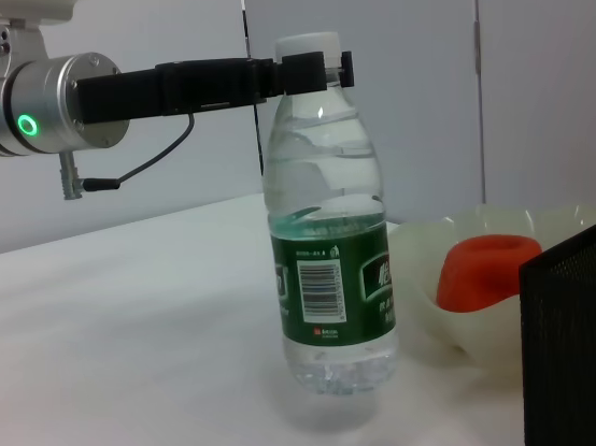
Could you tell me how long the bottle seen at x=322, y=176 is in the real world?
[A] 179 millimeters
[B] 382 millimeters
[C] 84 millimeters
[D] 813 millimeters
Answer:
A
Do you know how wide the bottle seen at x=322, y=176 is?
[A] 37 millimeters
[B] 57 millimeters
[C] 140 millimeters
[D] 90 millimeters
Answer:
B
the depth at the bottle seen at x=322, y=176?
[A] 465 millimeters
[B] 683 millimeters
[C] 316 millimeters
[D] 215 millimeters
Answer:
C
